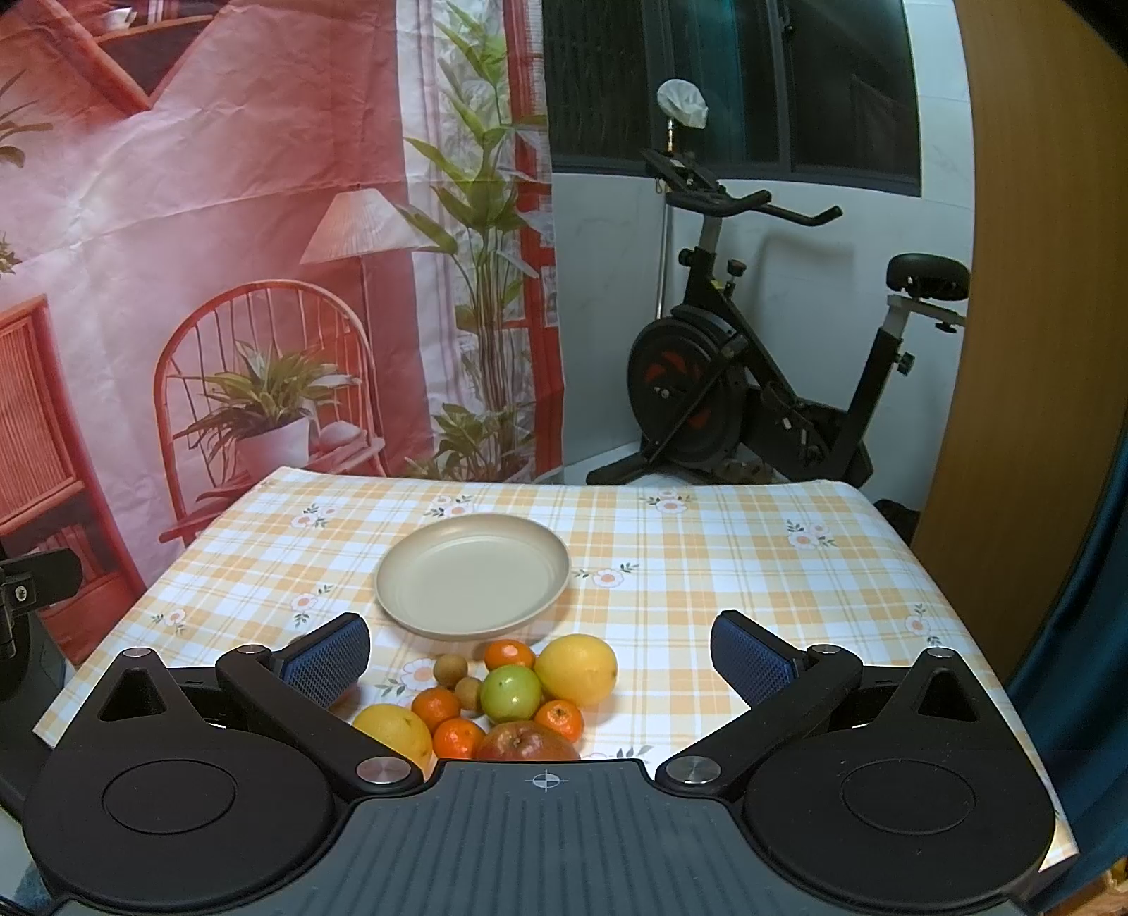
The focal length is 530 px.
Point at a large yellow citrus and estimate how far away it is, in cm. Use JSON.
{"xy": [577, 670], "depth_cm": 36.9}
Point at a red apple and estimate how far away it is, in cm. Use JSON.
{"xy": [526, 744], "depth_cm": 30.4}
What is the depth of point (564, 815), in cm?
5.0
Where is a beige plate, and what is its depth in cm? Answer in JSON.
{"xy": [473, 575], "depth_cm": 54.3}
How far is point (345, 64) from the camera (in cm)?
63.7
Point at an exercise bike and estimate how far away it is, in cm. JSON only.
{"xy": [762, 367], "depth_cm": 128.7}
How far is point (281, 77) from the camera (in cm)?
57.5
